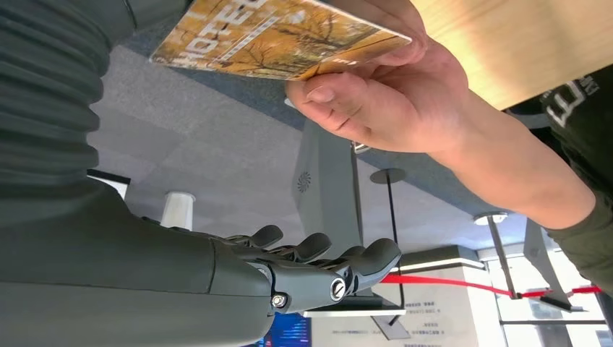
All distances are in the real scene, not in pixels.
the spot at pixel column 377, row 310 to the spot at pixel column 238, row 229 dist	287.1 cm.
measured depth of the spot at pixel column 238, row 229	379.4 cm.
the spot at pixel column 377, row 310 rearward offset from the spot at pixel column 465, row 50	73.8 cm.
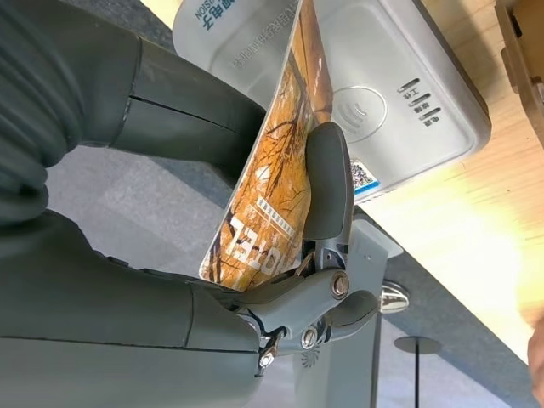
the spot at pixel column 161, row 167 to the spot at pixel column 252, row 81 dist	141.4 cm.
measured depth of the spot at pixel column 220, row 189	152.5 cm.
the spot at pixel column 161, row 167 rearward offset from the spot at pixel column 255, row 16	136.2 cm.
